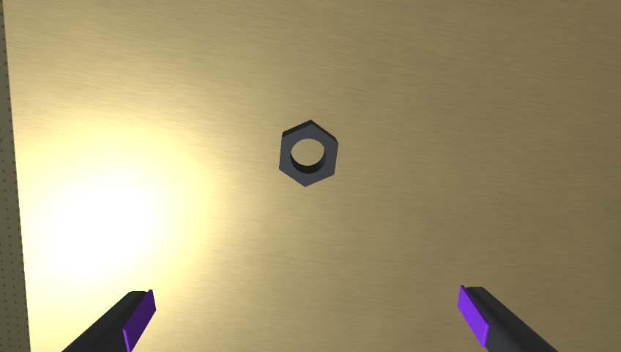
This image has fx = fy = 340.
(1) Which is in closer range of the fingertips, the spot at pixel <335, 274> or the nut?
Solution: The nut.
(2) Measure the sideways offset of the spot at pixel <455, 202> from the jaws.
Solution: Right: 11.7 cm.
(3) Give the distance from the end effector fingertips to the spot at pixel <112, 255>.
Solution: 22.9 cm.
